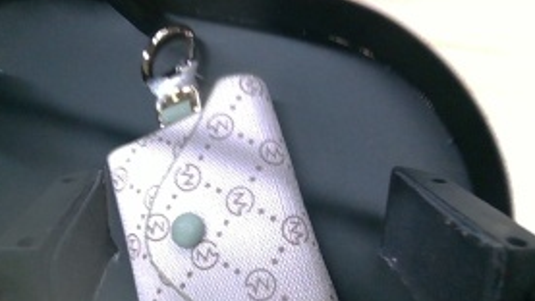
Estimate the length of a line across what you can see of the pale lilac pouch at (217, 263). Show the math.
Actual span ≈ 5.8 cm
Edge pixels: (138, 290), (313, 232)
Span in the image = √((313 - 138)² + (290 - 232)²) = 184 px
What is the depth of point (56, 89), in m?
0.195
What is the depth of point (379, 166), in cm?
13.3
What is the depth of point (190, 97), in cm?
15.2
